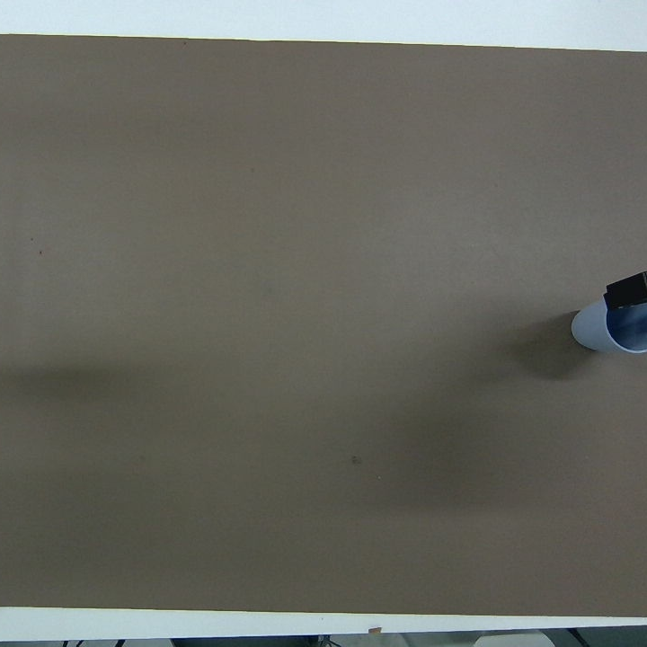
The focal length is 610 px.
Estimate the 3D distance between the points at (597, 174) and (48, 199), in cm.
78.4
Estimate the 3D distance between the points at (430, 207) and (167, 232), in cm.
37.7
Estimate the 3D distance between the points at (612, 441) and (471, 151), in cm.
44.9
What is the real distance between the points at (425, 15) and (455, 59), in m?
0.079
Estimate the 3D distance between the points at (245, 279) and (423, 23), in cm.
45.7
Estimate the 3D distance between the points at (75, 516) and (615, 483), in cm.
73.9
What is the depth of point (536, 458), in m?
0.841
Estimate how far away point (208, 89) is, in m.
0.883
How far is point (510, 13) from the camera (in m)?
0.892
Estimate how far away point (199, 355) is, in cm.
84.6
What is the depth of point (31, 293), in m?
0.853
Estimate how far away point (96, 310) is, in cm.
85.3
